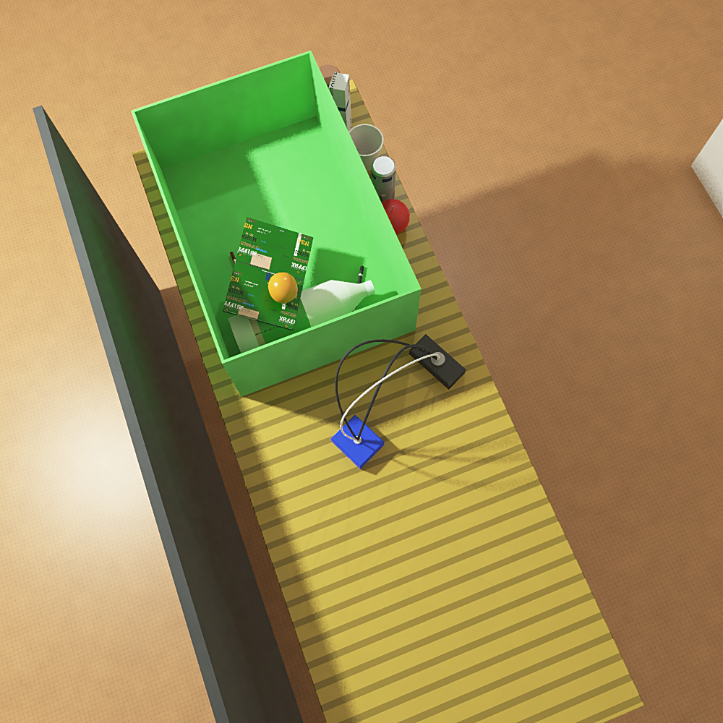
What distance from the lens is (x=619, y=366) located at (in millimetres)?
2418

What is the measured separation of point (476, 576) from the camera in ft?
5.02

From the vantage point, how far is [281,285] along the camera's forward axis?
1552mm

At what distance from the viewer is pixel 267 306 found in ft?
5.23

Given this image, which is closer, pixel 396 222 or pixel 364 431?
pixel 364 431

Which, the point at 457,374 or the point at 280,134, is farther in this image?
the point at 280,134

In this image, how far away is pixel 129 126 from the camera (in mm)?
2730

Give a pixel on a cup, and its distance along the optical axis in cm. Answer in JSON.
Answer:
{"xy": [367, 142], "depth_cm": 182.3}

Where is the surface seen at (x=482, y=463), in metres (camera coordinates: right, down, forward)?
(0.248, 0.209, 1.603)

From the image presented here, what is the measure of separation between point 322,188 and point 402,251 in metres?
0.39

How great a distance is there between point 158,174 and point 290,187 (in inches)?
12.25

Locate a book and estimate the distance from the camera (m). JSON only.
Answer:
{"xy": [260, 266], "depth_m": 1.615}

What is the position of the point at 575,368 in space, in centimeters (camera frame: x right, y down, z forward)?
(66.2, 2.1, 241.8)

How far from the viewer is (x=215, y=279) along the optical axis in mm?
1743

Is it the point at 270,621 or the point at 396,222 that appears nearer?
the point at 396,222

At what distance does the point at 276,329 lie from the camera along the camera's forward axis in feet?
5.31

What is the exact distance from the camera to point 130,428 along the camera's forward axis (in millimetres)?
1406

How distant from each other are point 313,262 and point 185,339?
860 millimetres

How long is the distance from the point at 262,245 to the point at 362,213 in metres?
0.27
